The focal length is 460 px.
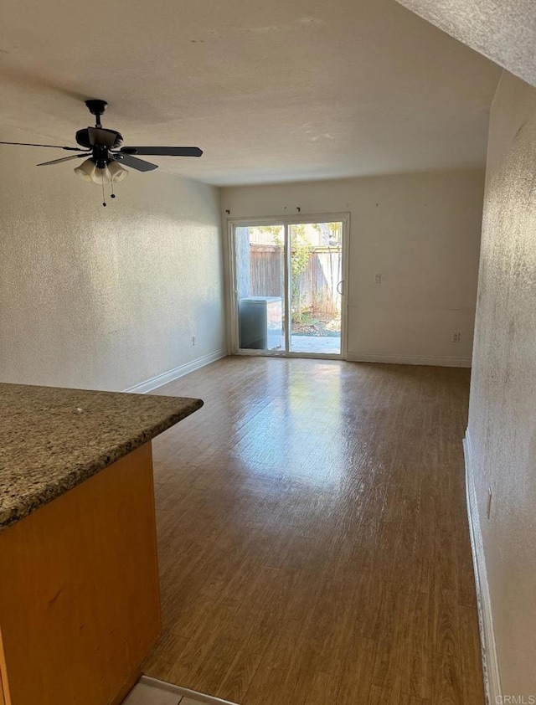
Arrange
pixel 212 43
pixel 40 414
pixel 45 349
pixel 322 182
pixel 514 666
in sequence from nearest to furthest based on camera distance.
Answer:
pixel 514 666, pixel 40 414, pixel 212 43, pixel 45 349, pixel 322 182

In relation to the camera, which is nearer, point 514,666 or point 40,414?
point 514,666

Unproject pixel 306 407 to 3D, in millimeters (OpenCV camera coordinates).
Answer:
(365, 525, 4375)

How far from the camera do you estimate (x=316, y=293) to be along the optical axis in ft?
21.2

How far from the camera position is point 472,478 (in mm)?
2615

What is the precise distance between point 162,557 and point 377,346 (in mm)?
4647

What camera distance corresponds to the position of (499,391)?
1.77 meters

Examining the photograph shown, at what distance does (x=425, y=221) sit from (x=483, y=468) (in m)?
4.29

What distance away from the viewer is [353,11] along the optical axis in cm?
186

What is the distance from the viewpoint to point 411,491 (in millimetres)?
2748

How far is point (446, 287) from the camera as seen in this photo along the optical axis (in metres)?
5.78

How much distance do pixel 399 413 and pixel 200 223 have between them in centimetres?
358

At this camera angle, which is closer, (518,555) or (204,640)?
(518,555)

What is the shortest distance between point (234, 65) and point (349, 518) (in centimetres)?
246

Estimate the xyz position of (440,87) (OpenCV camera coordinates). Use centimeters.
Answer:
(103, -158, 272)

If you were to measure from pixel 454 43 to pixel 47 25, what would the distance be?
71.6 inches

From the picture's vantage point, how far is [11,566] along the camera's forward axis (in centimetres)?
102

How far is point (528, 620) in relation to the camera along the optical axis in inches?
41.8

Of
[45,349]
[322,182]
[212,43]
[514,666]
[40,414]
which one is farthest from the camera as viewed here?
[322,182]

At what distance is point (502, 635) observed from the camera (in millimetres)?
1383

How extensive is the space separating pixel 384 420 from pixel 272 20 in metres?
3.03

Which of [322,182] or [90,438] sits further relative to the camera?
[322,182]

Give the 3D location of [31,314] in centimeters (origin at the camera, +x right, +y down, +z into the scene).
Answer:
(-183, -30, 354)
